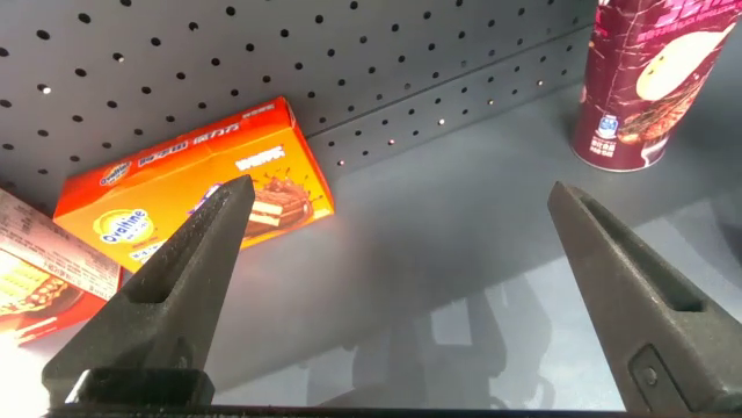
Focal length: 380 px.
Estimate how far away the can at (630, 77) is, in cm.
23.4
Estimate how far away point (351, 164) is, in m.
0.344
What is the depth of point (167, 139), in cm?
27.1
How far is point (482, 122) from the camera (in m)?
0.352
